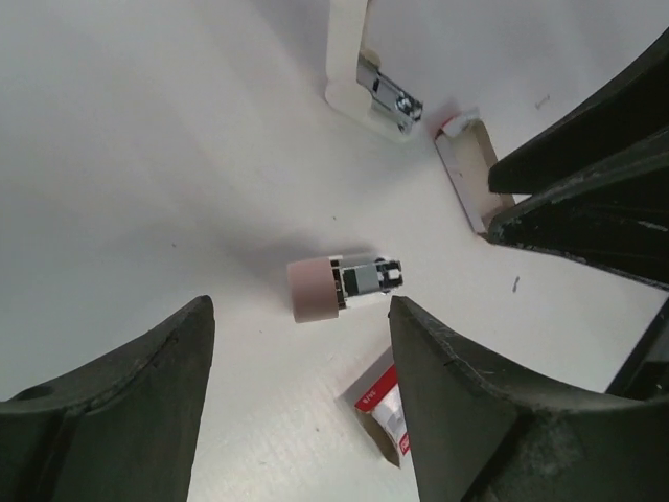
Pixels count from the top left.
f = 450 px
Input: Let me know the depth of the surface at column 66, row 31. Report lengths in centimeters.
Output: Around 18.5 cm
Input: Which would the camera see as farther away: the surface at column 432, row 482 or the surface at column 282, row 320?
Output: The surface at column 282, row 320
Input: I'd like the distance from the camera to the surface at column 162, row 287. Report lengths in centimeters.
Output: Around 19.0 cm
Input: What's the camera depth reading for the surface at column 553, row 140? Report lengths in centimeters.
Output: Around 20.1 cm
